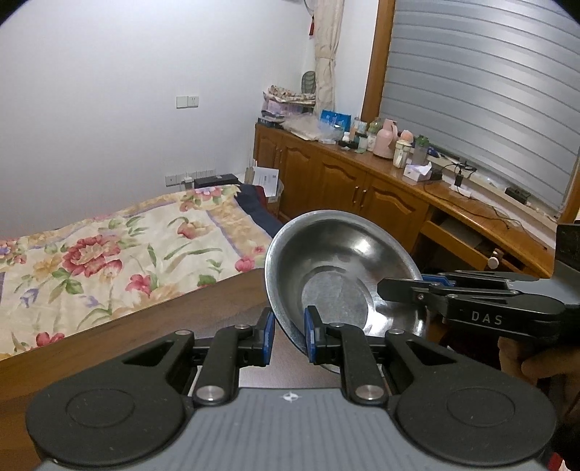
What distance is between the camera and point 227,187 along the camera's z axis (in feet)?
4.445

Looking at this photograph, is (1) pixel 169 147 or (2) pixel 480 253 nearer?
(2) pixel 480 253

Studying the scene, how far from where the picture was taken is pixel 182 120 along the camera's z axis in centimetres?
170.3

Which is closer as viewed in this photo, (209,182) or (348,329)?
(348,329)

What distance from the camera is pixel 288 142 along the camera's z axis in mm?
1808

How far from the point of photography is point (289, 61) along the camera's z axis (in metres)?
1.885

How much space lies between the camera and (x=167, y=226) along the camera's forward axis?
105.4cm

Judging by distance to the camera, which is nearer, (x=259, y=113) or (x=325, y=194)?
(x=325, y=194)

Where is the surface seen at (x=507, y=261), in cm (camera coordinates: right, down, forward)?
(89.7, 3.5, 86.3)

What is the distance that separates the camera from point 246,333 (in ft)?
0.348

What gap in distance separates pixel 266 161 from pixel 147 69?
1204mm

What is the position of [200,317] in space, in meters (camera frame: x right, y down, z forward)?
(-0.137, 0.098, 0.380)

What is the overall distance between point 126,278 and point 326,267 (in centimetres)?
80.0

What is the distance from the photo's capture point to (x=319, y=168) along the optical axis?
1.633m

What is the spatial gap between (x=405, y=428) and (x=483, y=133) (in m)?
1.697

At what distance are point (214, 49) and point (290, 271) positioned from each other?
6.783 feet

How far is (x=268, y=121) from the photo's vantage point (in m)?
1.949
